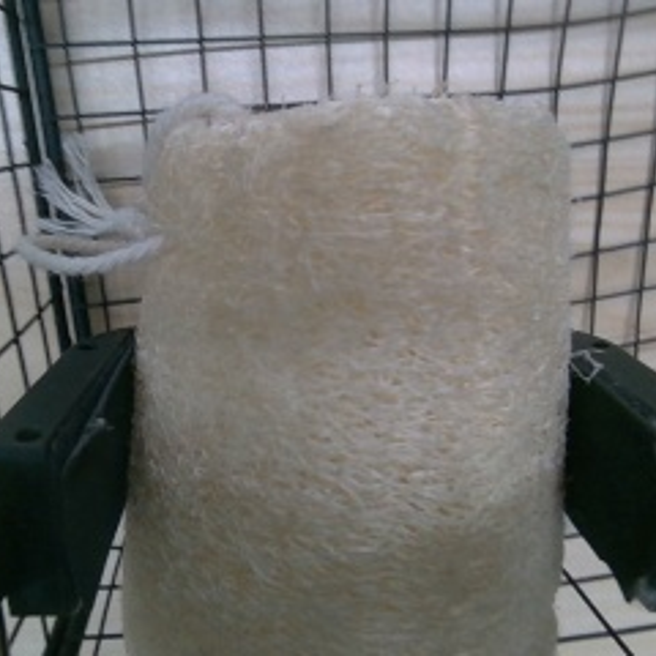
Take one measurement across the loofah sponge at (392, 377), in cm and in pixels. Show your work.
Actual size ≈ 5.8 cm
Opposite edges: (137, 375), (566, 380)
Apparent size = √((566 − 137)² + (380 − 375)²) = 429 px
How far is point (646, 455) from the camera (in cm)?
7.0
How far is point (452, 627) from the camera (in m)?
0.071
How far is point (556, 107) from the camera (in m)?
0.131
